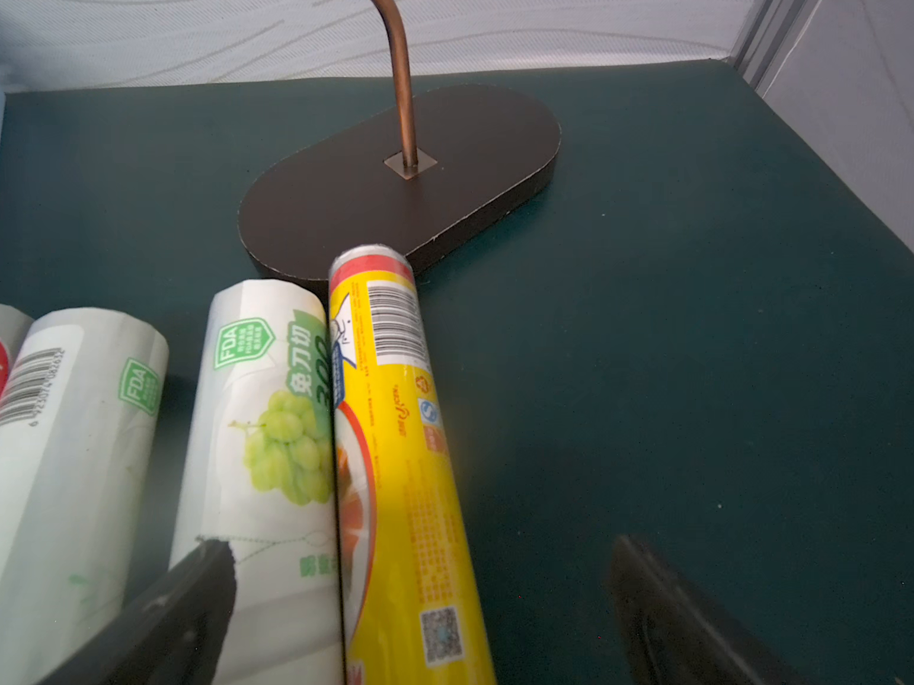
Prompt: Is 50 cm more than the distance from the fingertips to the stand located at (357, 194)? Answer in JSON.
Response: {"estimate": true}

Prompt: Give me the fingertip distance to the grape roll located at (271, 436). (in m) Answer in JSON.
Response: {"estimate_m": 0.069}

